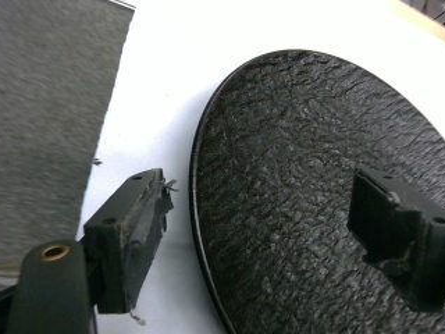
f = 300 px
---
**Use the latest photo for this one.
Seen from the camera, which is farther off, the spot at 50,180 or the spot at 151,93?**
The spot at 50,180

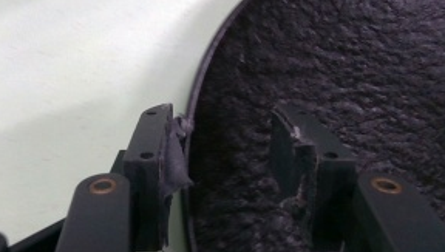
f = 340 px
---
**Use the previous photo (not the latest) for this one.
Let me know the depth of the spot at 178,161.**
15.2 centimetres

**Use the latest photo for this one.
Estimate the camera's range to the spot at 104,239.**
5.5 centimetres

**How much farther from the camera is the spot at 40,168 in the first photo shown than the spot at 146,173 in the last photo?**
65.3 centimetres

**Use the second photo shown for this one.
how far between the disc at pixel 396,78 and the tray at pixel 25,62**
17.1 centimetres

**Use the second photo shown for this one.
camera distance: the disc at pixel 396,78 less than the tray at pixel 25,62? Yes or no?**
No

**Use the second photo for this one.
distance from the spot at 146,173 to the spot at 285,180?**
3.9 centimetres

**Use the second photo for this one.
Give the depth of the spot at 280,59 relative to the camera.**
14.9 centimetres

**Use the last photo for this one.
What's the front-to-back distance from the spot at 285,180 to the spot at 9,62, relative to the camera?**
2.8 centimetres

